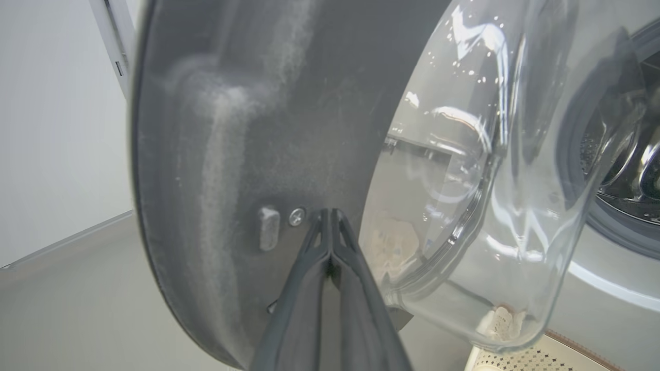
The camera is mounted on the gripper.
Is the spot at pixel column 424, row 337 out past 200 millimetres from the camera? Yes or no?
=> yes
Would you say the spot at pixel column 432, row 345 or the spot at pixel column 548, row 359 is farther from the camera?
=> spot at pixel column 432, row 345
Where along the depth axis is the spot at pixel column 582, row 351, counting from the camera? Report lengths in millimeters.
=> 371
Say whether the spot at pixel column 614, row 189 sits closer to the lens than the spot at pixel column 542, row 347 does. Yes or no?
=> yes
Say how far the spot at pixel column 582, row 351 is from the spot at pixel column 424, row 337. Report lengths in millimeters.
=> 251
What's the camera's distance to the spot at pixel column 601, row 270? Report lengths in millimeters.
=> 374
